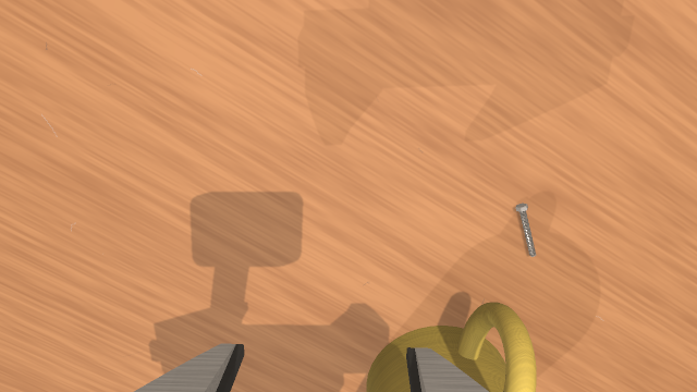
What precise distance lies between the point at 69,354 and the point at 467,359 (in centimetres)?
20.0

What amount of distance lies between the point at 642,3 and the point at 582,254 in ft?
0.359

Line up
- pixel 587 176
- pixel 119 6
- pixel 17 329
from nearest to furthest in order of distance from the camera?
pixel 119 6 < pixel 587 176 < pixel 17 329

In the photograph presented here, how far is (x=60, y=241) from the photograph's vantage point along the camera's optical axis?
194 mm

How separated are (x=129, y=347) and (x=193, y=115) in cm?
12.7

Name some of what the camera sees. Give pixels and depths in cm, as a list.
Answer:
- bolt [526,228]: 18.9 cm

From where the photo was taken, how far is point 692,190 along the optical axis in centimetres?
18.7

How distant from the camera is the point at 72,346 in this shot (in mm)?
212

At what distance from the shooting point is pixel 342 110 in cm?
17.6

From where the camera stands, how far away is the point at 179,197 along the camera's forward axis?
18.7cm

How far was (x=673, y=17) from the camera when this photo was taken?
165 millimetres

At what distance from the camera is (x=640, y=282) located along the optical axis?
0.201m

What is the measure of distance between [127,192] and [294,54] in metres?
0.098

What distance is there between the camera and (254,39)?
0.167 metres

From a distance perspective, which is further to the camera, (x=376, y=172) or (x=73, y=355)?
(x=73, y=355)

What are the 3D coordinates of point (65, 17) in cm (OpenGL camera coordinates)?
(-11.3, 7.1, -16.4)

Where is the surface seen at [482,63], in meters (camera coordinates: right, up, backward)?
(0.055, 0.055, -0.170)

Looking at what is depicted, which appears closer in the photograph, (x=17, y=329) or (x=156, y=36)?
(x=156, y=36)
